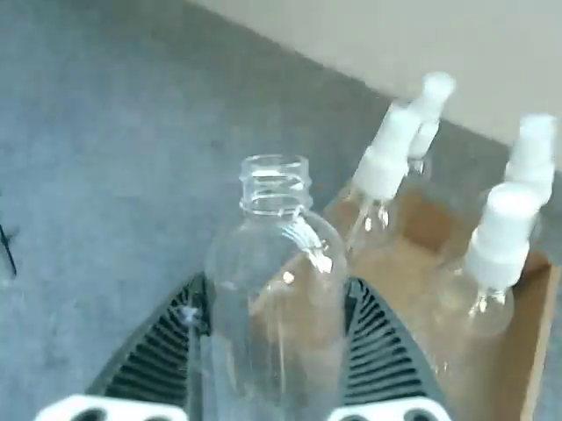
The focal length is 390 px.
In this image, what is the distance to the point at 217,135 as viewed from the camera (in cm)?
37.5

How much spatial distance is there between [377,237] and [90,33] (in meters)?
0.441

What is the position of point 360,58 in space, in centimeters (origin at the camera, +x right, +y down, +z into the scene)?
(7.7, -17.1, 44.4)

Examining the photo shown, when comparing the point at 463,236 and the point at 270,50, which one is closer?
the point at 463,236

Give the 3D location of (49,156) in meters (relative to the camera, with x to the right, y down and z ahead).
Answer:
(-0.205, -0.046, 0.337)

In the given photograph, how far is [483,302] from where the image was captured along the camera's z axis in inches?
7.06

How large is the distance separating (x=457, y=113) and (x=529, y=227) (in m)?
0.300

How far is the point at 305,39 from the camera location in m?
0.472

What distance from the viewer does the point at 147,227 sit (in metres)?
0.300

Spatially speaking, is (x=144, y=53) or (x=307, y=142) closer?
(x=307, y=142)

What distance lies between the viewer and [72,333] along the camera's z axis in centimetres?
24.4

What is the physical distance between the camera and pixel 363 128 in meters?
0.403

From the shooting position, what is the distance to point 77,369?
0.231 m

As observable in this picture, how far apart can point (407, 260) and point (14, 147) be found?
340mm

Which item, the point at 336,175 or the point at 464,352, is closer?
the point at 464,352

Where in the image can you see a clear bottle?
(274, 290)

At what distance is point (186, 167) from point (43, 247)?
0.405ft

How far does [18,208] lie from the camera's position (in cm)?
30.0
